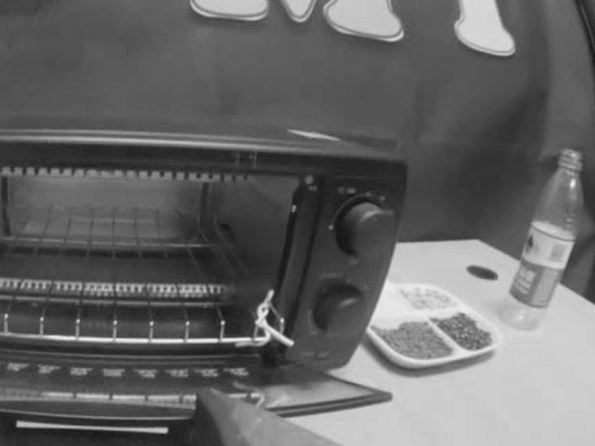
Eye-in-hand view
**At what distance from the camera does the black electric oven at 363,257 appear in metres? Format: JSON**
{"value_m": 0.311}

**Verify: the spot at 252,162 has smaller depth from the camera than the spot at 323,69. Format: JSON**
{"value": true}

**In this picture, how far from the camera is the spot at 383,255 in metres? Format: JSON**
{"value_m": 0.319}

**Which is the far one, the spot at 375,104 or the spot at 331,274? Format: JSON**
{"value": "spot at 375,104"}

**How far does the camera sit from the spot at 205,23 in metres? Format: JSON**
{"value_m": 0.540}

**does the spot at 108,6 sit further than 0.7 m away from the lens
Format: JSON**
{"value": false}

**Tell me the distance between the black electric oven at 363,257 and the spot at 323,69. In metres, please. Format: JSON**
{"value_m": 0.431}

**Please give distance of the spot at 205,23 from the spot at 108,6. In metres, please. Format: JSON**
{"value_m": 0.135}

